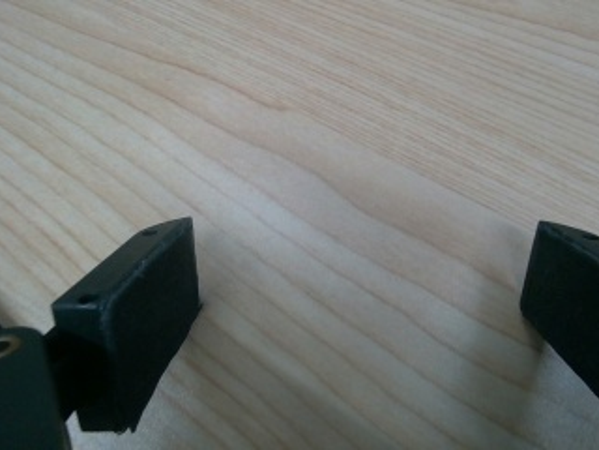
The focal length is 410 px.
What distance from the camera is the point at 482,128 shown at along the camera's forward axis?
0.13 m

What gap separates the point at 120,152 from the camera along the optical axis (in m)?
0.13

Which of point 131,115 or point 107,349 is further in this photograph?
point 131,115

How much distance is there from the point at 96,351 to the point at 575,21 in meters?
0.19

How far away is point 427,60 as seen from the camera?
0.461ft

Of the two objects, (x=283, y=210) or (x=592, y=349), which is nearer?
(x=592, y=349)

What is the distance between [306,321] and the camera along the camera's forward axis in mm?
101

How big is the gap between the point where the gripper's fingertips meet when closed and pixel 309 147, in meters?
0.04

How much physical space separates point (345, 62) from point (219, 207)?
0.07 m

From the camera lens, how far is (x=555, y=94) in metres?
0.13

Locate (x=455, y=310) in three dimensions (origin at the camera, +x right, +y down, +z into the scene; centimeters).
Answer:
(3.9, 2.1, 10.0)

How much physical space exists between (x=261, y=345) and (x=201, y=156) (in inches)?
2.37

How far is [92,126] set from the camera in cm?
13.3

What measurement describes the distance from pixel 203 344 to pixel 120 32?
0.399ft

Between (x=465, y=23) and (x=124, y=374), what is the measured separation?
15.7cm

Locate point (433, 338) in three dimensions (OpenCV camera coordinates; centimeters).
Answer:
(3.3, 2.8, 9.7)

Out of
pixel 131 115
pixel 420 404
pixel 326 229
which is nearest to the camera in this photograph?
pixel 420 404

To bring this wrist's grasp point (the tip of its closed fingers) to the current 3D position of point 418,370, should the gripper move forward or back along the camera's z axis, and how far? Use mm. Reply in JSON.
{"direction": "back", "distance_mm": 18}

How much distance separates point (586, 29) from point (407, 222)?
111 mm

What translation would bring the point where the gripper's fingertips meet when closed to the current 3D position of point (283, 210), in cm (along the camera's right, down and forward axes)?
(-1.9, -1.0, 0.4)

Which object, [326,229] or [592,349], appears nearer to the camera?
[592,349]

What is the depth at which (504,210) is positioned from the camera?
0.368ft

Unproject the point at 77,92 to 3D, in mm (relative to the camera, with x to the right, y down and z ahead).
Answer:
(-75, -45, 140)

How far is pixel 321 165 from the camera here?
122 millimetres

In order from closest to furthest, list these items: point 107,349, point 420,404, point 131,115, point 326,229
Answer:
point 107,349, point 420,404, point 326,229, point 131,115

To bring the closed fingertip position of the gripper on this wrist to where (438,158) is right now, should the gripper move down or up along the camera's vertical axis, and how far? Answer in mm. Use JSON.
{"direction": "up", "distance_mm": 27}

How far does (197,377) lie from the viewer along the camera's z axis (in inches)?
3.78
